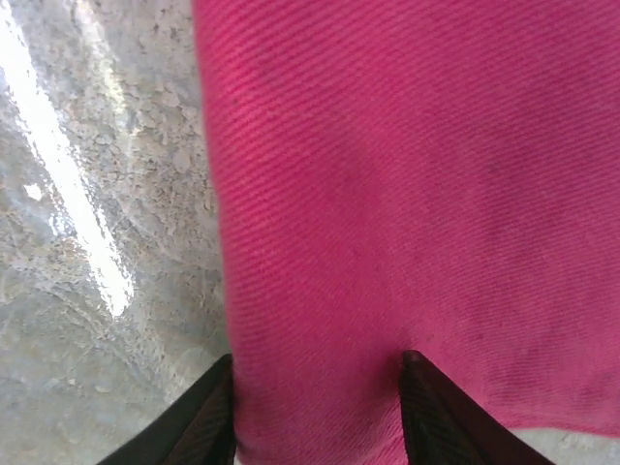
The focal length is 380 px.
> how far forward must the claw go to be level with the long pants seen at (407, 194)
1.1 centimetres
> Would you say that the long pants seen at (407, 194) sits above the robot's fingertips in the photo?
yes
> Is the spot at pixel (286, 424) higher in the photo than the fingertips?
no
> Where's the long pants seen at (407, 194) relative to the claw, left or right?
right
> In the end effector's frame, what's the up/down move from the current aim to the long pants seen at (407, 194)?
4.3 centimetres up
